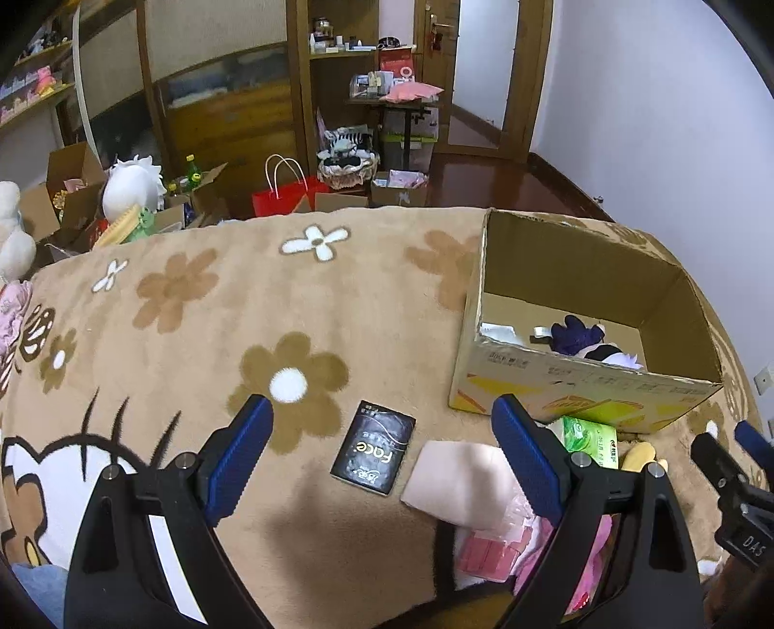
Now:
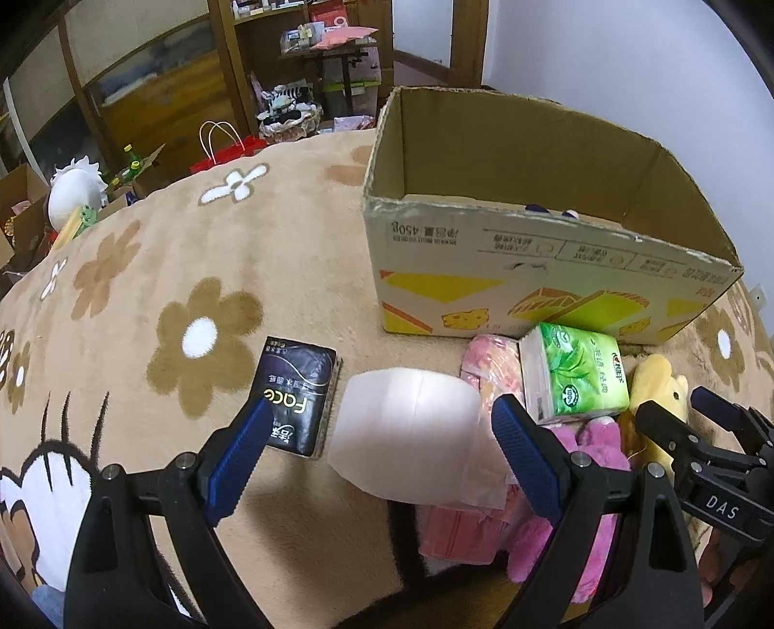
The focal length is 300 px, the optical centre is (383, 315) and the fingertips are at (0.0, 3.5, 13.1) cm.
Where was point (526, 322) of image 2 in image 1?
[553, 414]
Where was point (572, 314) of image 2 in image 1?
[587, 411]
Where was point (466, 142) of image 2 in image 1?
[530, 260]
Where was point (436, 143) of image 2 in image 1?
[507, 257]
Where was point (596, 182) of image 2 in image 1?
[624, 296]
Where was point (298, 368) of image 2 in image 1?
[387, 429]
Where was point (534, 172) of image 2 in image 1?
[577, 286]
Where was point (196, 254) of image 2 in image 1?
[281, 303]
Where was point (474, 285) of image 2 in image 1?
[526, 390]
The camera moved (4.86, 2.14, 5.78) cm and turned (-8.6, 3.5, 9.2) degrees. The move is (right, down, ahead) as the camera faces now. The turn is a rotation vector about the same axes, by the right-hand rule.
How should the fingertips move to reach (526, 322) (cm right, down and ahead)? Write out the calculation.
In image 1: (553, 414)
Lens distortion: too large to triangulate
Depth by eye ≈ 16.1 cm
Right of the camera ≈ 8.4 cm
Down from the camera ≈ 0.4 cm
Offset = (right, down, depth) - fingertips = (8.4, 0.4, 16.1) - (0.0, 3.5, 13.1) = (8.4, -3.1, 3.0) cm
Would the fingertips close on that exact spot? no
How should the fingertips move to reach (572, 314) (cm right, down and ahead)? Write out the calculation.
In image 1: (587, 411)
Lens distortion: too large to triangulate
Depth by eye ≈ 14.6 cm
Right of the camera ≈ 10.8 cm
Down from the camera ≈ -0.1 cm
Offset = (right, down, depth) - fingertips = (10.8, -0.1, 14.6) - (0.0, 3.5, 13.1) = (10.8, -3.6, 1.5) cm
Would the fingertips close on that exact spot? no
